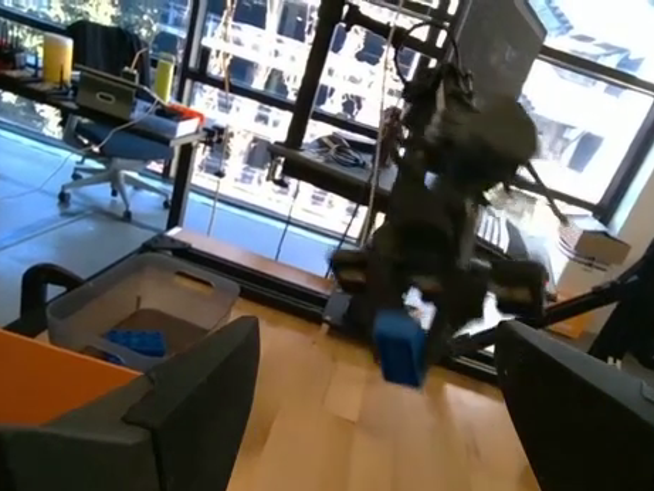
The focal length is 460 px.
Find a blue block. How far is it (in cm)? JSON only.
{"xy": [397, 331], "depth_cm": 37.6}
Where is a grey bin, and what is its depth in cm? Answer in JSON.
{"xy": [155, 293], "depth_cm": 63.5}
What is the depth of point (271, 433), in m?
0.505
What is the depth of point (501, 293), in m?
0.375
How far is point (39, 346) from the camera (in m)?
0.346
